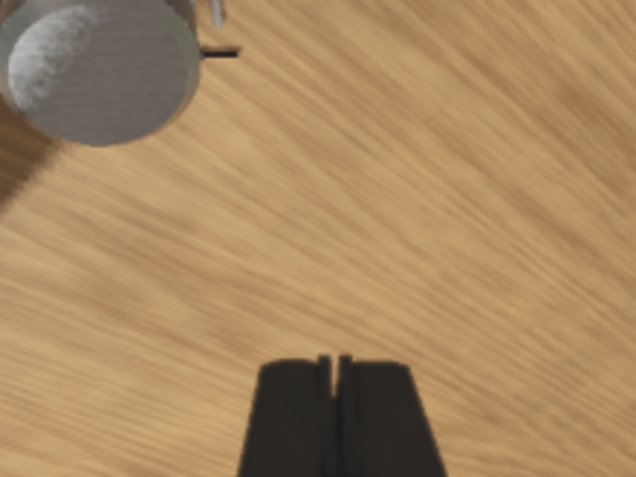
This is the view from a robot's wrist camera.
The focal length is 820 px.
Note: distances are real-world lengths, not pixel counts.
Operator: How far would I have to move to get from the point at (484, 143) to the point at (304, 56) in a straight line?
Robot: I get 12 cm.
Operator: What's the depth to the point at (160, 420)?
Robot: Roughly 57 cm from the viewpoint.
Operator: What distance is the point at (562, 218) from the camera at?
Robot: 50 cm, roughly.
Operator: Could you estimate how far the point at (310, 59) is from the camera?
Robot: That's 38 cm.
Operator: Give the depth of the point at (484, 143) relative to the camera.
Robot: Around 44 cm.
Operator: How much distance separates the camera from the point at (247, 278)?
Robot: I'd say 49 cm.
